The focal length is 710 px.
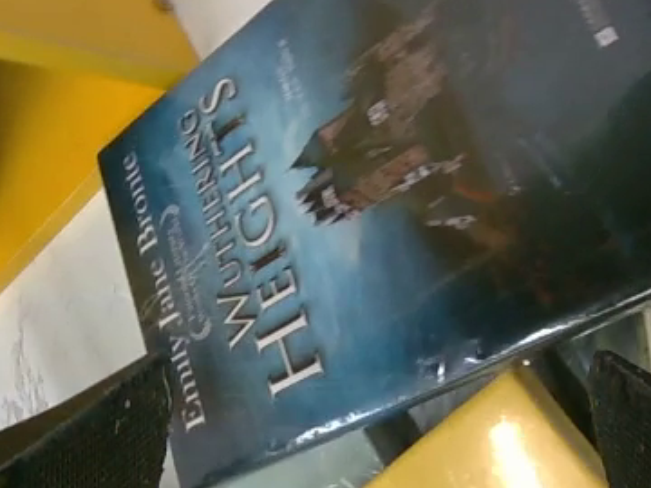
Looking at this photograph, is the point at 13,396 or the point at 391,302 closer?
the point at 391,302

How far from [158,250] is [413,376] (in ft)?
0.404

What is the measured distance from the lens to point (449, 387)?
203 mm

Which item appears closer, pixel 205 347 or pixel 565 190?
pixel 565 190

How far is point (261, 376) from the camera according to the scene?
0.242 meters

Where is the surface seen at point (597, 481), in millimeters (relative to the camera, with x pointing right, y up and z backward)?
(74, -65, -184)

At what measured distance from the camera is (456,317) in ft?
0.651

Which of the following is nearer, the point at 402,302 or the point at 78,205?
the point at 402,302

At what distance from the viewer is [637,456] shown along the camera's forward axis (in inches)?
4.47

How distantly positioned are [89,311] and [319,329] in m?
0.166

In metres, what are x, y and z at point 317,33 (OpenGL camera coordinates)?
(-0.002, 0.070, -0.240)

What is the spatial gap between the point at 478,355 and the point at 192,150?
13.8cm

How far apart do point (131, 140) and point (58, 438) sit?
213 mm

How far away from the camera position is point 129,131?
29.8cm

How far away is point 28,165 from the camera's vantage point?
0.353 m

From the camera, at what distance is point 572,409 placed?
0.665 ft

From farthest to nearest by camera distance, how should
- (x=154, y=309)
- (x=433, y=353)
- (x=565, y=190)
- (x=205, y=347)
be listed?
(x=154, y=309)
(x=205, y=347)
(x=433, y=353)
(x=565, y=190)

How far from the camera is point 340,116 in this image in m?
0.230

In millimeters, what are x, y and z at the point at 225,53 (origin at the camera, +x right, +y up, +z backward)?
(-37, 70, -267)

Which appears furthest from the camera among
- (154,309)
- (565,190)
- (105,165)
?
(105,165)

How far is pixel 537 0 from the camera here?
19.0 cm

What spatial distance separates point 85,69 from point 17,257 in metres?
0.144

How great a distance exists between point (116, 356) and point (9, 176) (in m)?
0.105
